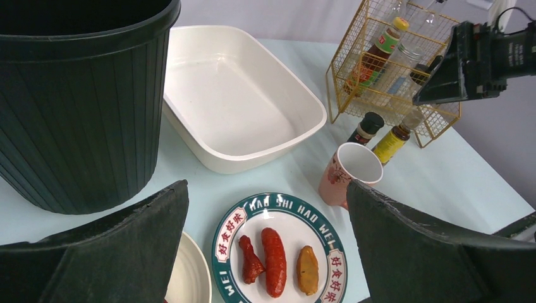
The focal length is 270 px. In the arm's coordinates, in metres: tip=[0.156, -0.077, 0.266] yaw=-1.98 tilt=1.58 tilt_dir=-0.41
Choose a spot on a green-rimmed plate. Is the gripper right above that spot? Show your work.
Green-rimmed plate: at (280, 211)
Where the gripper would land: (212, 297)
Gap right in the image ≈ 0.091 m
Gap up in the image ≈ 0.130 m
Image right, in the arm's axes = (cos(yaw), sin(yaw)) = (cos(-1.98), sin(-1.98)) = (-0.398, -0.917)
Image up, in the arm's axes = (-sin(yaw), cos(yaw)) = (0.917, -0.398)
Move = gap right × image right + gap up × image up = 0.091 × (-0.398, -0.917) + 0.130 × (0.917, -0.398) = (0.083, -0.135) m
Goal = tip + move = (0.156, -0.077) + (0.083, -0.135) = (0.239, -0.212) m
Length of the move = √(0.083² + (-0.135)²) = 0.158 m
Lined up (within 0.02 m)? 0.158 ≥ 0.02, so no
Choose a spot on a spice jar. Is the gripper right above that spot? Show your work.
Spice jar: at (373, 122)
Where the gripper would land: (212, 297)
Gap right in the image ≈ 0.253 m
Gap up in the image ≈ 0.295 m
Image right, in the arm's axes = (cos(yaw), sin(yaw)) = (cos(-1.98), sin(-1.98)) = (-0.398, -0.917)
Image up, in the arm's axes = (-sin(yaw), cos(yaw)) = (0.917, -0.398)
Move = gap right × image right + gap up × image up = 0.253 × (-0.398, -0.917) + 0.295 × (0.917, -0.398) = (0.170, -0.349) m
Goal = tip + move = (0.156, -0.077) + (0.170, -0.349) = (0.326, -0.426) m
Length of the move = √(0.170² + (-0.349)²) = 0.388 m
Lined up (within 0.02 m)? 0.388 ≥ 0.02, so no
